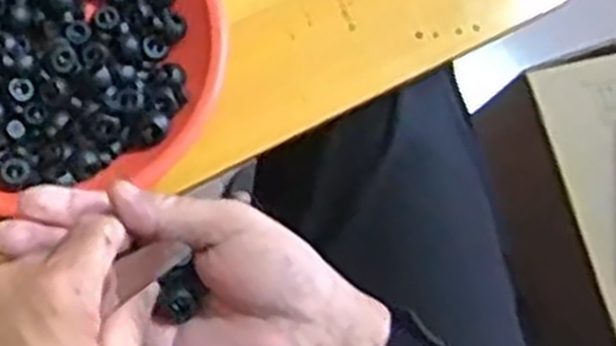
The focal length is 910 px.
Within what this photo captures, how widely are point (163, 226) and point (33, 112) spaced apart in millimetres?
124

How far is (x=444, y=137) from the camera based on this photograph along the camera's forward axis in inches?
22.53

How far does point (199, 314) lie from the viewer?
1.386 ft

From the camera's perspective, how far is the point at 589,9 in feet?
3.725

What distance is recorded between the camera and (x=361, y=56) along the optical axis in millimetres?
537

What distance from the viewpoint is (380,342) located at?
0.418 meters

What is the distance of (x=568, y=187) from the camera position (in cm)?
71.7

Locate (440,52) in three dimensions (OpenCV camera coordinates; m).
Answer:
(0.075, -0.070, 0.543)

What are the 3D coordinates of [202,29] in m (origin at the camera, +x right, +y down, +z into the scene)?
(-0.059, -0.081, 0.510)

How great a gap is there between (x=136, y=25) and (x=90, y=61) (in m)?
0.035

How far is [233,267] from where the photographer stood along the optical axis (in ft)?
1.338

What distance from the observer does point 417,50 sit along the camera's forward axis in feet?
1.776

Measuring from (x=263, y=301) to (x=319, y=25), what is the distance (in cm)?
19.7

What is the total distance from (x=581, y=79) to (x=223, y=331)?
44.5 cm

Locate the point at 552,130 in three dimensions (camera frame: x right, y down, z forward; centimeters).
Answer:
(18.1, -3.4, 72.6)

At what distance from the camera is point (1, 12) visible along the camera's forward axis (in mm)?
488
